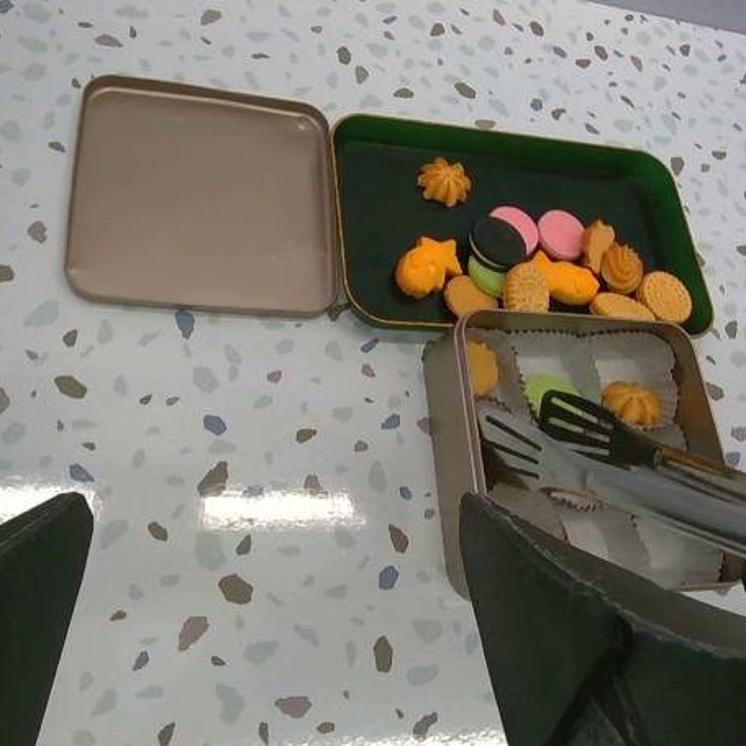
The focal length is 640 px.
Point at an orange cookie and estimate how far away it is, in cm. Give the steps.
Location: (663, 294)
Endpoints: (645, 276), (686, 318)
Span in the image = √((686 - 645)² + (318 - 276)²) = 59 px
Real span ≈ 4.7 cm
Depth = focal length × real span / span in the image = 640 × 4.7 / 59 = 51.0 cm
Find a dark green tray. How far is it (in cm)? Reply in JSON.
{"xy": [618, 187], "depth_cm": 56.8}
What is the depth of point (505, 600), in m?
0.114
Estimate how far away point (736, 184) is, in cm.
61.0
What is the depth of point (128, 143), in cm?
46.5
